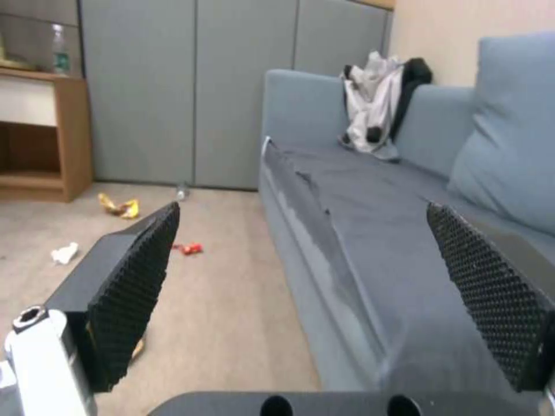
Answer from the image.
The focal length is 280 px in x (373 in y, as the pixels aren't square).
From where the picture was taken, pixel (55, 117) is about 127.3 cm away.
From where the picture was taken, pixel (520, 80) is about 84.2 cm away.
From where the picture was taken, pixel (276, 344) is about 76.0 cm away.
